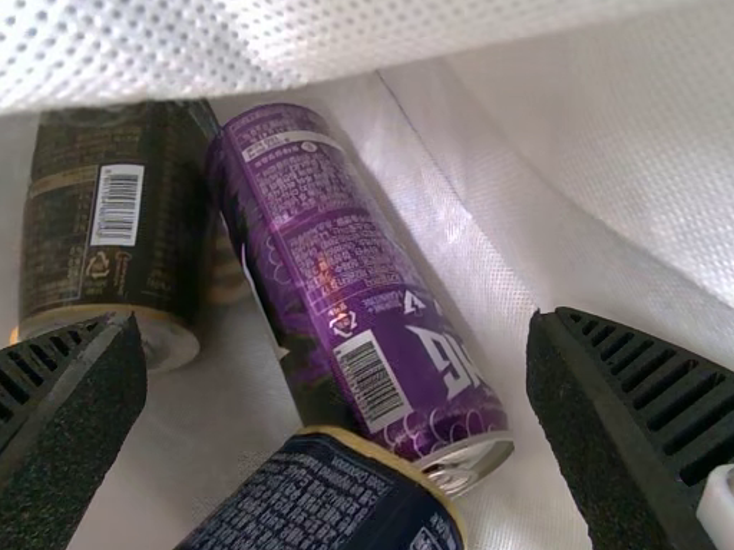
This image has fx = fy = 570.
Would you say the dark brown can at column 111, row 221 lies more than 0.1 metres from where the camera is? yes
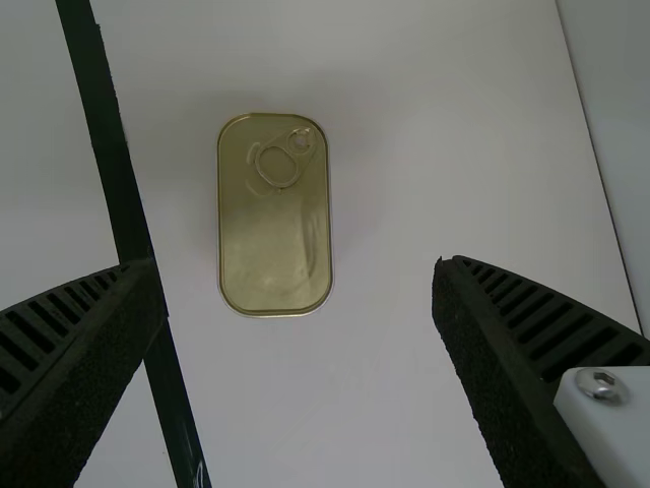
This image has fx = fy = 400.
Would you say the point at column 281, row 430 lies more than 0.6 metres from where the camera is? no
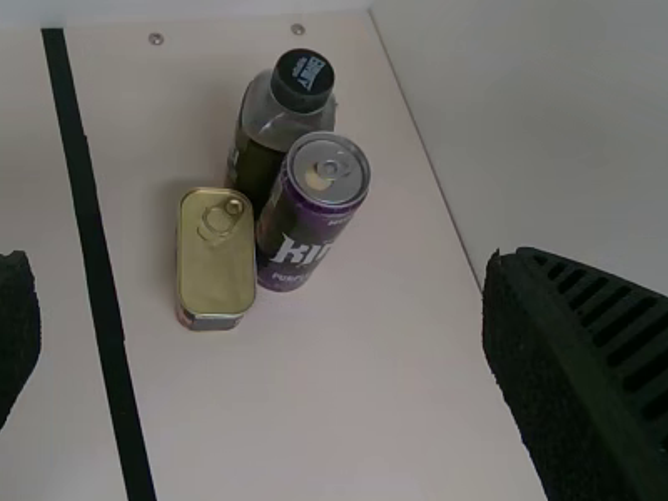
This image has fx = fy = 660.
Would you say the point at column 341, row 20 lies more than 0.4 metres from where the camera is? yes
